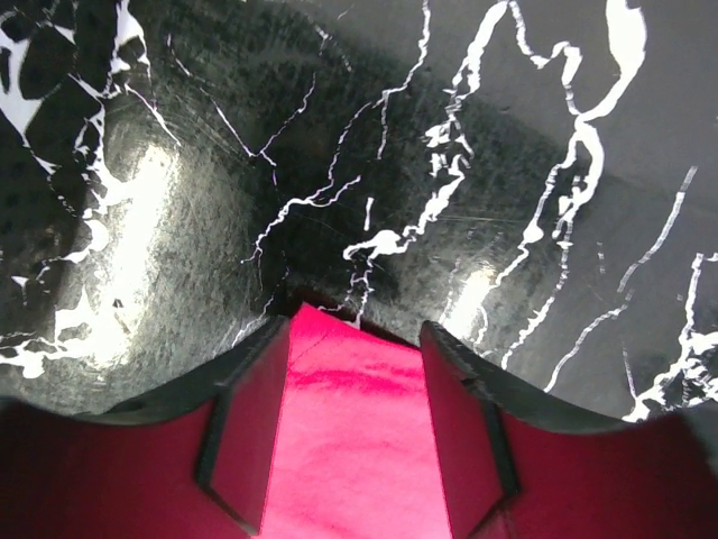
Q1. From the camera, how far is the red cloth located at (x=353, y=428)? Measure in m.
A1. 0.181 metres.

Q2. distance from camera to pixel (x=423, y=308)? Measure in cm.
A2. 16.7 centimetres.

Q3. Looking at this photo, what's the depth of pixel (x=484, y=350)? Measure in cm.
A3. 18.0 centimetres.

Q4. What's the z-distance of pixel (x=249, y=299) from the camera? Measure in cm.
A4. 15.3 centimetres.

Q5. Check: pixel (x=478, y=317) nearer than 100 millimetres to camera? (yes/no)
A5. No.

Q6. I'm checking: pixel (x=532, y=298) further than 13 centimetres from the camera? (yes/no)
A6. Yes.

